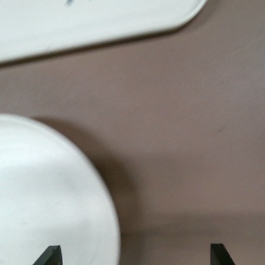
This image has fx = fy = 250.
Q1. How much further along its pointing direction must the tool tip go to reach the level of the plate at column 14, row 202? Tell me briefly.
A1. Something like 2.7 in.

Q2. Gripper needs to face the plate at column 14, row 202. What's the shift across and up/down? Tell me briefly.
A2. That's 4.5 in to the left and 0.4 in up.

